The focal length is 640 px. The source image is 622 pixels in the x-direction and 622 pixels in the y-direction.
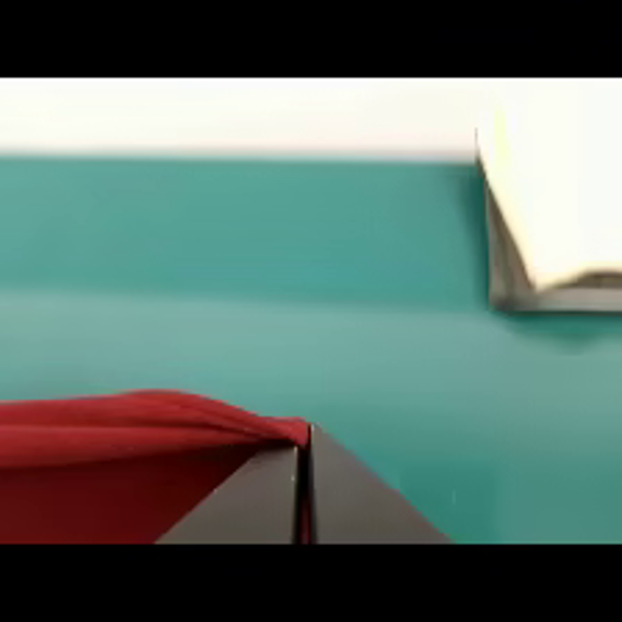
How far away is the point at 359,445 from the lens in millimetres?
326

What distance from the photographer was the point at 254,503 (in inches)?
4.60

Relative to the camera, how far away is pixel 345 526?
11.2 centimetres

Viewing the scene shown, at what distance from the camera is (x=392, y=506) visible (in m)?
0.12
